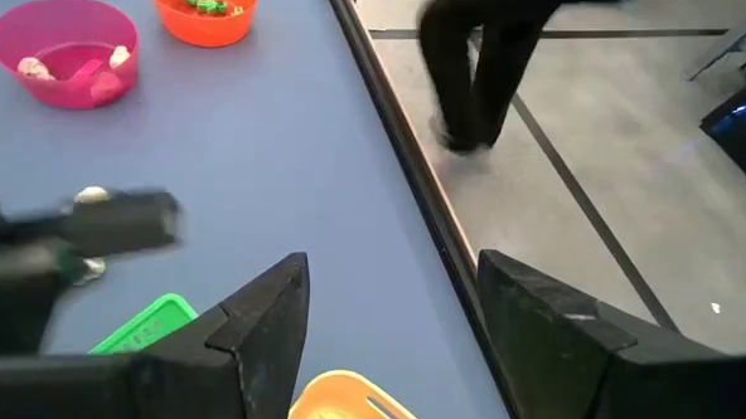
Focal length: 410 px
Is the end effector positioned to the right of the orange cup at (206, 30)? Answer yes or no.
Yes.

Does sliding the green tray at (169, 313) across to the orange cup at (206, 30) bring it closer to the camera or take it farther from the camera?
farther

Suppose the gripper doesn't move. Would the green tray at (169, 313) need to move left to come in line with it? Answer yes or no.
No.

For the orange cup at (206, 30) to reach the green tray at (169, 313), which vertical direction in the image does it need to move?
down

